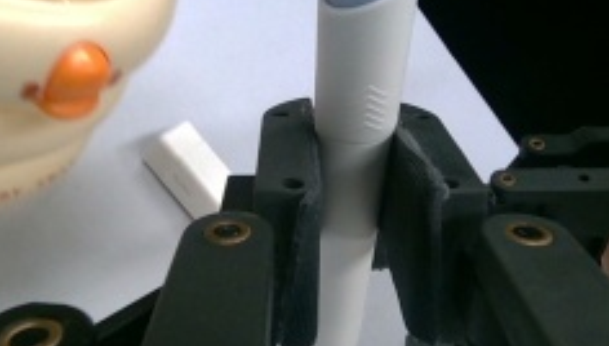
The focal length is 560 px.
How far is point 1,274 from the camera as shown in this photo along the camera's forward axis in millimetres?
187

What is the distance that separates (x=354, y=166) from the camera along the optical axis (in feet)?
0.338

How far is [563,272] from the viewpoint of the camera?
0.067 metres

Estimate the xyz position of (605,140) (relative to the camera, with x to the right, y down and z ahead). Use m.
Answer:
(0.100, -0.011, 0.185)

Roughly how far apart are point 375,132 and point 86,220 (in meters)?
0.152

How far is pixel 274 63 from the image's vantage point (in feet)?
1.079

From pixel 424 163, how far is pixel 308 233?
22mm

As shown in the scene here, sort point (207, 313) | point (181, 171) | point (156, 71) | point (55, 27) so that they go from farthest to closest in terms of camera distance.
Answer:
1. point (156, 71)
2. point (181, 171)
3. point (55, 27)
4. point (207, 313)

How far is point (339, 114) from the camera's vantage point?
0.316 feet

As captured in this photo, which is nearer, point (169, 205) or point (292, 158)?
point (292, 158)

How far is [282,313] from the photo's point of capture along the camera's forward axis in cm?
8.5

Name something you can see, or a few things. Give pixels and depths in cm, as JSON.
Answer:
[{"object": "white pen", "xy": [370, 40], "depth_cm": 8.6}, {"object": "orange knob", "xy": [70, 78], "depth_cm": 13.2}]

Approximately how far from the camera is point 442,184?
0.275 ft

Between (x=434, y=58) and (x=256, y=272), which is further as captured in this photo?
(x=434, y=58)

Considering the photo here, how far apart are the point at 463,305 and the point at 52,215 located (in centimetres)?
16.9

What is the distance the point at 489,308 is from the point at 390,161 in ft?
0.116

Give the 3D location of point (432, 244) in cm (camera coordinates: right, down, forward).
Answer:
(1.9, 1.1, 8.4)

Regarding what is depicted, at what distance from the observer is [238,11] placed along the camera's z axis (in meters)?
0.330
